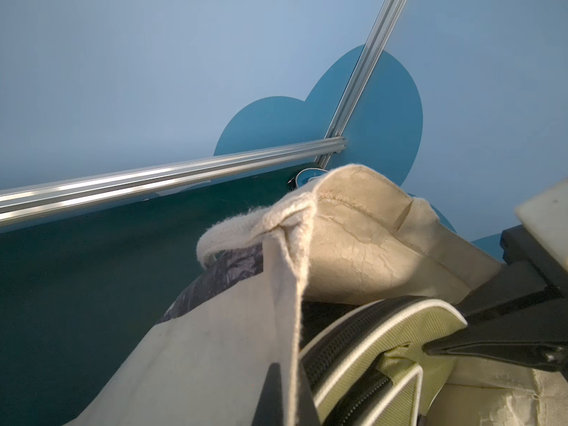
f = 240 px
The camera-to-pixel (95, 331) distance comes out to 29 cm.
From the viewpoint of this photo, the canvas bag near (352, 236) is 17 cm away.
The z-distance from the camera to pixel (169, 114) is 41 cm.
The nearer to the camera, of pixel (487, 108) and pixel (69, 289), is pixel (69, 289).
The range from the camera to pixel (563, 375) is 13 cm.
